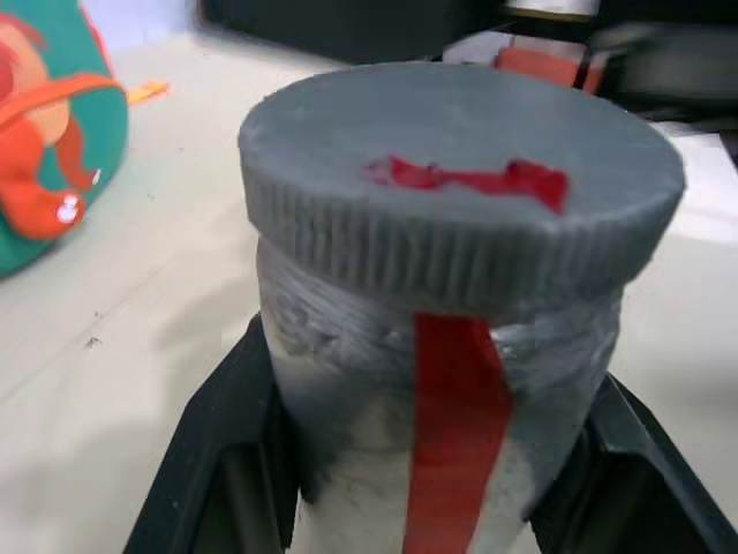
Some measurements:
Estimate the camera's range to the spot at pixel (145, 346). approximately 9.1 in
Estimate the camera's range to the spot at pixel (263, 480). approximately 2.4 in
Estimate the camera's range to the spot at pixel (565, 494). approximately 2.5 in
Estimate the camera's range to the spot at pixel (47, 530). approximately 6.4 in
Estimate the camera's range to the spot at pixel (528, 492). approximately 2.5 in
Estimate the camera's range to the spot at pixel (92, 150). approximately 11.0 in
